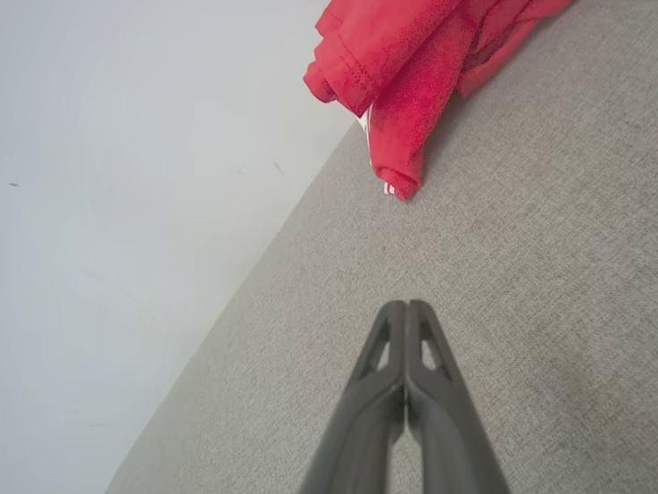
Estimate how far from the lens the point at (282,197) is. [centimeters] 59.5cm
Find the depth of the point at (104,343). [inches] 28.7in
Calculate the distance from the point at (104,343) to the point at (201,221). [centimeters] 27.6cm
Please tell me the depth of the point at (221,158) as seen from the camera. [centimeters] 56.0cm
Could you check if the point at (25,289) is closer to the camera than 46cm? No
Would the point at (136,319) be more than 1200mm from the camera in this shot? No
